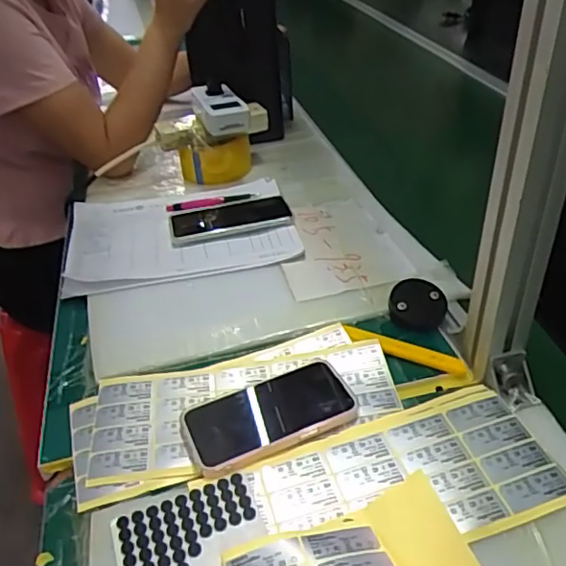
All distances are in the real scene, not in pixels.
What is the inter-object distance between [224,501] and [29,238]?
729mm

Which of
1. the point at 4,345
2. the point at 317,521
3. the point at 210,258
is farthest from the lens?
the point at 4,345

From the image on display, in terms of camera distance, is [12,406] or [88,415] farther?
[12,406]

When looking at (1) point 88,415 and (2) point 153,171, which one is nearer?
(1) point 88,415

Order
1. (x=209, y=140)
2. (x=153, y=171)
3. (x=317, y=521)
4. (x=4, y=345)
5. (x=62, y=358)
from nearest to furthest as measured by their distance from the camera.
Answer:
(x=317, y=521) < (x=62, y=358) < (x=209, y=140) < (x=153, y=171) < (x=4, y=345)

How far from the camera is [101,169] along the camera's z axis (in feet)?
2.994

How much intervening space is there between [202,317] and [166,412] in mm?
133

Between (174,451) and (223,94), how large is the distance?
57.2cm

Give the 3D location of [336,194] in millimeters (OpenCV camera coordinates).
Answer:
(76, -127, 842)

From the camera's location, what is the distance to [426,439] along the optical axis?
492mm

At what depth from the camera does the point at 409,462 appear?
47.7 cm

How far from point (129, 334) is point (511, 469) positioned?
0.395 meters

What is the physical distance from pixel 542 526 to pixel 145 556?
0.950 feet

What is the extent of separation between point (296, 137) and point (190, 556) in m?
0.778

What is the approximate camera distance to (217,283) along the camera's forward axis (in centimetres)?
69.7

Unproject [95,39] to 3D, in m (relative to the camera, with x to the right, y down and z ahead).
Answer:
(-0.367, -0.476, 1.155)

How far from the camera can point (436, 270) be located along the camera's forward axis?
0.665 m

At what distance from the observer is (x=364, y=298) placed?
2.128 ft

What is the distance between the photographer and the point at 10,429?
1285 mm

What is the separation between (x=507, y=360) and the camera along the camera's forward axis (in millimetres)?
534

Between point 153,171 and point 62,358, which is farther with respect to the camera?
point 153,171

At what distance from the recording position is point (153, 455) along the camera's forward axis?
1.675 feet

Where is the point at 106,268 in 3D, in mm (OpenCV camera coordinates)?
(-215, -18, 717)
